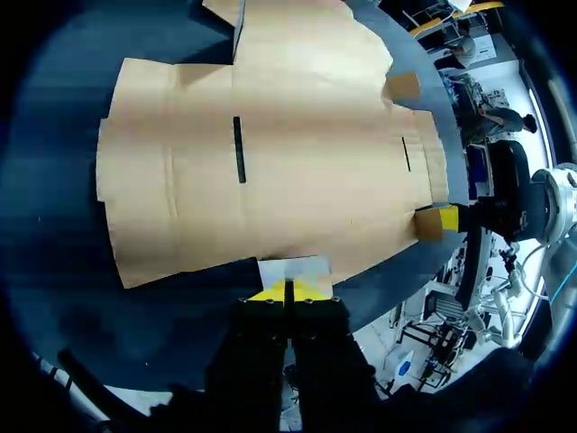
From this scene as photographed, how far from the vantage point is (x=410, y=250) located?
0.659 ft

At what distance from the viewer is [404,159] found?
187mm

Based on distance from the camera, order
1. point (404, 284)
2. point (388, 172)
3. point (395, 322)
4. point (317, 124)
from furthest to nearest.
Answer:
point (395, 322), point (404, 284), point (388, 172), point (317, 124)

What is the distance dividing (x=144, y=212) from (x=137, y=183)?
1.8 cm

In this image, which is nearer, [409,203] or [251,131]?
[251,131]

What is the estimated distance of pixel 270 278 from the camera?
11.2cm

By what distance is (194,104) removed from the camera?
0.309 ft

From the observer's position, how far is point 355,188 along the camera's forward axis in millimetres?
150

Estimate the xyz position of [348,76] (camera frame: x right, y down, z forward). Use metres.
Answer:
(0.060, -0.138, 0.152)

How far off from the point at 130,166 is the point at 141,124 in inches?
1.04

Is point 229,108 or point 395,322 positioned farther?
point 395,322

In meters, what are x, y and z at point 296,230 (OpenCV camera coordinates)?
(0.004, 0.012, 0.126)

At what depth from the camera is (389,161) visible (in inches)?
6.83

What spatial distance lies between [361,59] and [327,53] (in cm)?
6.0

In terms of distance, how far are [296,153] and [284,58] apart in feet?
0.291

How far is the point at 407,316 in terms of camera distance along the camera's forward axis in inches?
53.70

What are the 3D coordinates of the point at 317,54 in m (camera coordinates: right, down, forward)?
(0.027, -0.151, 0.136)

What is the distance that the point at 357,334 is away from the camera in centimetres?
124.7

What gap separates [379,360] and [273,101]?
2.437 meters

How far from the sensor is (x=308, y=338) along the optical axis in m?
0.061

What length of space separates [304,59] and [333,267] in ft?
0.587

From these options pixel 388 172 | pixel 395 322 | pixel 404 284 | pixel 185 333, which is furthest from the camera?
pixel 395 322

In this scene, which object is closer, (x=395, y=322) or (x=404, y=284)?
(x=404, y=284)
